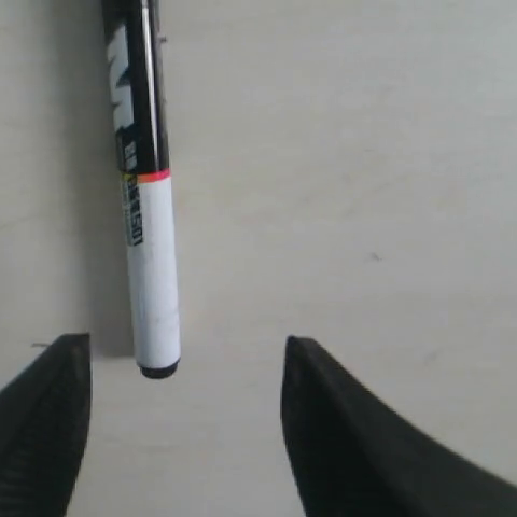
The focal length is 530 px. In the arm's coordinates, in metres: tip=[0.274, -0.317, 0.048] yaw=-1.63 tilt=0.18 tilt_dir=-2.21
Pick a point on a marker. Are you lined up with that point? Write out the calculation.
Marker: pixel (153, 279)
Going straight down, the gripper lands at: (171, 276)
Error right in the picture: about -0.006 m
Error up in the picture: about 0.000 m
Picture right, in the arm's axes = (cos(yaw), sin(yaw)) = (cos(-1.63), sin(-1.63)) = (-0.059, -0.998)
Picture up, in the arm's axes = (-sin(yaw), cos(yaw)) = (0.998, -0.059)
Move = error right * picture right + error up * picture up = -0.006 * (-0.059, -0.998) + 0.000 * (0.998, -0.059) = (0.000, 0.006) m
New position = tip + move = (0.274, -0.317) + (0.000, 0.006) = (0.274, -0.311) m
Distance to move = sqrt(0.000^2 + 0.006^2) = 0.006 m
Lined up (within 0.02 m)? 0.006 < 0.02, so yes
